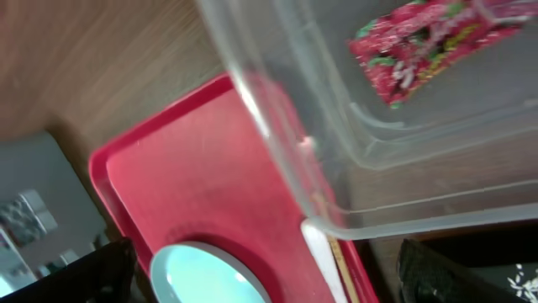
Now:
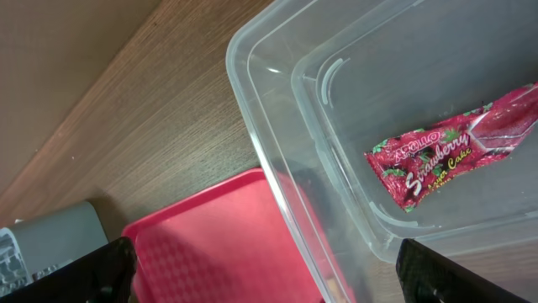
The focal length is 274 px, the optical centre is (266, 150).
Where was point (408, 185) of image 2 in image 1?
[398, 76]
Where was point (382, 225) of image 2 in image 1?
[363, 128]
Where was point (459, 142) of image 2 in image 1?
[463, 17]
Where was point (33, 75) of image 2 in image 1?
out of view
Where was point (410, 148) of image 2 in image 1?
[404, 29]
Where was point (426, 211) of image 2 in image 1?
[415, 109]
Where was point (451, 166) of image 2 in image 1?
[452, 46]
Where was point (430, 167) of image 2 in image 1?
[425, 51]
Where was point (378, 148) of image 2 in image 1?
[364, 32]
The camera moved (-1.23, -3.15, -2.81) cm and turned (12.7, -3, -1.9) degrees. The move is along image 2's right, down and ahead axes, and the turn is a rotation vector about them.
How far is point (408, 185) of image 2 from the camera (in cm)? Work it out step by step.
Same point in image 1: (398, 76)
Lens distortion: small
Without the rotation = (398, 76) rotated by (-12.7, 3, 1.9) degrees = (413, 142)
Shift in y = 142 - 185 = -43 px
Pixels from centre = 142 - 150 = -8 px
Depth = (focal length * move down - pixels from centre * move ahead) / shift = (274 * (-3.15) - (-8) * (-2.81)) / (-43) = (-863.1 - 22.48) / (-43) = -885.58 / (-43) = 20.6 cm
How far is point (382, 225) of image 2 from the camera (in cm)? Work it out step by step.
Same point in image 1: (363, 128)
Lens distortion: small
Without the rotation = (363, 128) rotated by (-12.7, 3, 1.9) degrees = (380, 193)
Shift in y = 193 - 225 = -32 px
Pixels from centre = 193 - 150 = 43 px
Depth = (focal length * move down - pixels from centre * move ahead) / shift = (274 * (-3.15) - 43 * (-2.81)) / (-32) = (-863.1 - (-120.83)) / (-32) = -742.27 / (-32) = 23.2 cm
